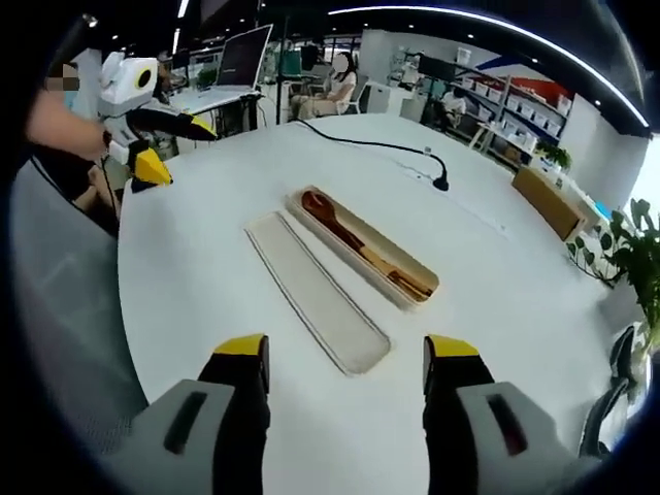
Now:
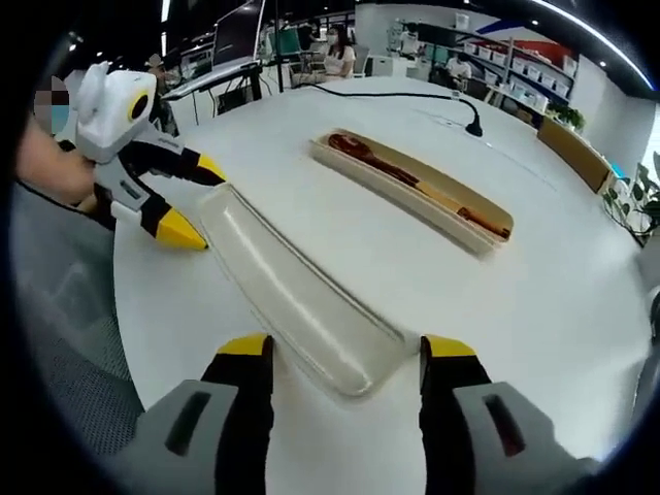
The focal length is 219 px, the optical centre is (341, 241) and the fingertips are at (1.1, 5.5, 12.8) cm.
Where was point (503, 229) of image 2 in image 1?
[428, 289]
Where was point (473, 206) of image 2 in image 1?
[406, 268]
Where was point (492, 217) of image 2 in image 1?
[420, 278]
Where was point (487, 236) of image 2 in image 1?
[408, 296]
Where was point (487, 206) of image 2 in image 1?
[417, 268]
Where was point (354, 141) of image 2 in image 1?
[322, 201]
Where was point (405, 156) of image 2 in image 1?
[360, 220]
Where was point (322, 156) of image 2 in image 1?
[294, 211]
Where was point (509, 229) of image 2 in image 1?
[433, 289]
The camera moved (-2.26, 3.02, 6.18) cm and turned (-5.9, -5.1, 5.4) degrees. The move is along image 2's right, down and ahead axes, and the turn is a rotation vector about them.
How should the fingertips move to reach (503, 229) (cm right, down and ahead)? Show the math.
In image 1: (428, 289)
Lens distortion: too large to triangulate
Depth ≈ 14.7 cm
Right of the camera ≈ 13.7 cm
Down from the camera ≈ -1.0 cm
Offset = (right, down, depth) − fingertips = (13.7, -1.0, 14.7) − (1.1, 5.5, 12.8) = (12.6, -6.5, 1.9) cm
Between the fingers? no
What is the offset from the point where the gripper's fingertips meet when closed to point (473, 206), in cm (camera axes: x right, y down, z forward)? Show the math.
In image 1: (406, 268)
Lens distortion: too large to triangulate
Depth ≈ 16.9 cm
Right of the camera ≈ 11.9 cm
Down from the camera ≈ -3.1 cm
Offset = (right, down, depth) − fingertips = (11.9, -3.1, 16.9) − (1.1, 5.5, 12.8) = (10.8, -8.6, 4.1) cm
Between the fingers? no
